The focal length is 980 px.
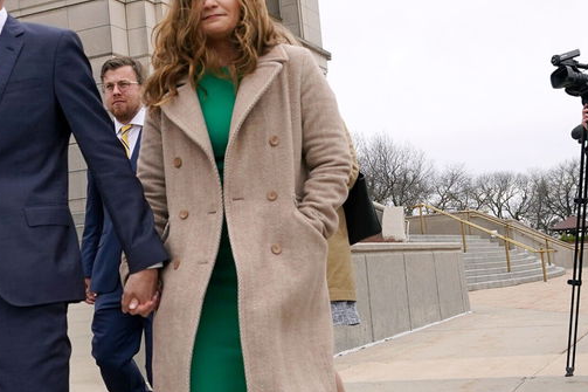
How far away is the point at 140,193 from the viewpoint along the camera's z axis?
2.85m

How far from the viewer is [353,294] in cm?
503

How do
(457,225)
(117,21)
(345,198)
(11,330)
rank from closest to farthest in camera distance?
(11,330) → (345,198) → (117,21) → (457,225)

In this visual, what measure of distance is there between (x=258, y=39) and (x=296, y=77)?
17cm

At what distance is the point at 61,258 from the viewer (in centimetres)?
272

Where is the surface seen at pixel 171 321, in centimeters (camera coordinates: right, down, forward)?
(-36, 37, 287)

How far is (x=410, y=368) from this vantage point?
954cm

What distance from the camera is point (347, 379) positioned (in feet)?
29.3

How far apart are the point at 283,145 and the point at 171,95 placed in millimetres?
387

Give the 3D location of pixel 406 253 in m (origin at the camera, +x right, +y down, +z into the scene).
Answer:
(1.53, 0.81, 14.03)

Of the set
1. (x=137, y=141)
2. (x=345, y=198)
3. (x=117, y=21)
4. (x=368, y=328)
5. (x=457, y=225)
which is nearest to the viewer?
(x=345, y=198)

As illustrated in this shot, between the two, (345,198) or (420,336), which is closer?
(345,198)

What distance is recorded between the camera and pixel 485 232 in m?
34.1

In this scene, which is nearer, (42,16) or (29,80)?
(29,80)

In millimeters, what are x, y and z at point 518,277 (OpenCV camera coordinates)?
(6657, 2510, 30934)

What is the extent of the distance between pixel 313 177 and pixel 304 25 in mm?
34073

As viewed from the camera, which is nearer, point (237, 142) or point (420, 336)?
point (237, 142)

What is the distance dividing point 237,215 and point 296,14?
34.0 m

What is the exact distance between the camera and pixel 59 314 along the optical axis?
8.87ft

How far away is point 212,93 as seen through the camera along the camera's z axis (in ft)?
10.1

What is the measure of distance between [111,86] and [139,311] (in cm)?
253

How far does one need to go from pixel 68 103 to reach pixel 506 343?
9030 mm

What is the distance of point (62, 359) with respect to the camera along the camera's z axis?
2702 millimetres
